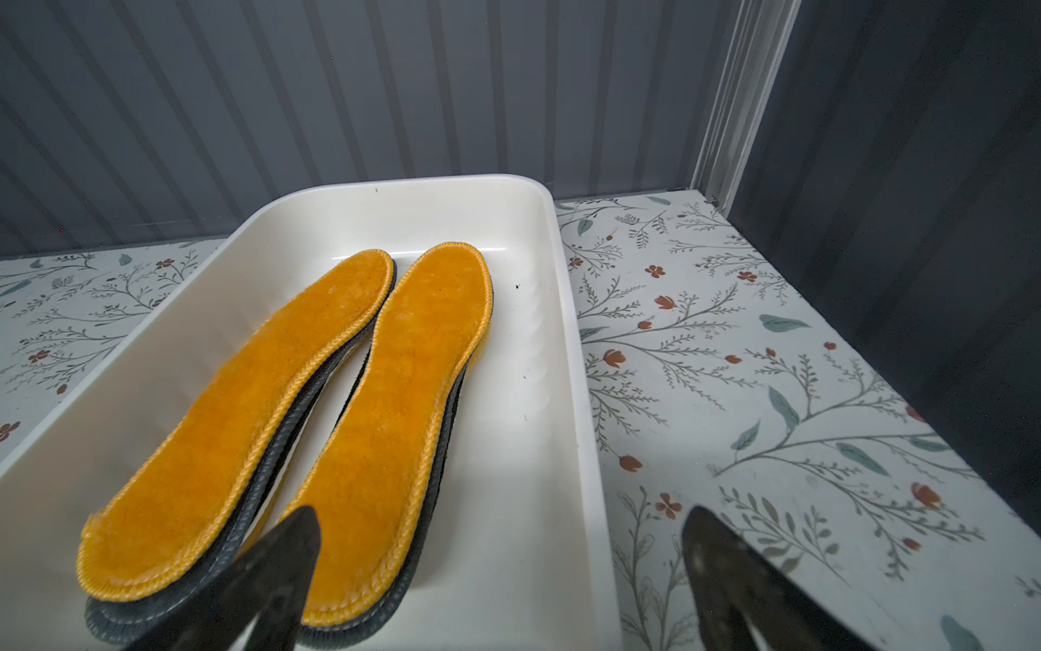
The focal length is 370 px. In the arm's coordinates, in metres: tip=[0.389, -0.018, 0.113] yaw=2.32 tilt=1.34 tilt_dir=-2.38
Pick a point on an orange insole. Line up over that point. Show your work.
Orange insole: at (157, 527)
Where the gripper would land: (517, 631)
Gap right in the image ~ -0.160 m
Gap up in the image ~ 0.028 m
Image right, in the arm's axes = (cos(yaw), sin(yaw)) = (cos(2.32), sin(2.32)) = (-0.681, 0.732)
Image up, in the arm's axes = (-sin(yaw), cos(yaw)) = (-0.732, -0.681)
Move = gap right * image right + gap up * image up = -0.160 * (-0.681, 0.732) + 0.028 * (-0.732, -0.681) = (0.088, -0.136) m
New position = tip + move = (0.389, -0.018) + (0.088, -0.136) = (0.477, -0.154) m
Length of the move = sqrt(0.088**2 + (-0.136)**2) = 0.162 m
Lined up before the move (within 0.02 m)? 0.162 >= 0.02, so no
